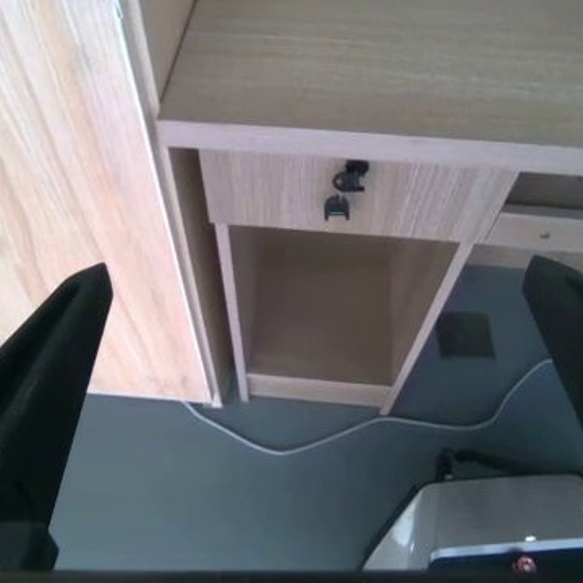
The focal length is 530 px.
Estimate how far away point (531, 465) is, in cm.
99.6
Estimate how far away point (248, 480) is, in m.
0.987
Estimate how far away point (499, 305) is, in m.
1.175
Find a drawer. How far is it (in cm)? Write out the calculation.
Position in the image: (436, 203)
Edge pixels: (205, 187), (501, 207)
Size in pixels = √((501 − 205)² + (207 − 187)²) = 297 px
True size ≈ 29.0 cm
Depth = focal length × true size ÷ size in pixels = 530 × 29.0 ÷ 297 = 51.8 cm
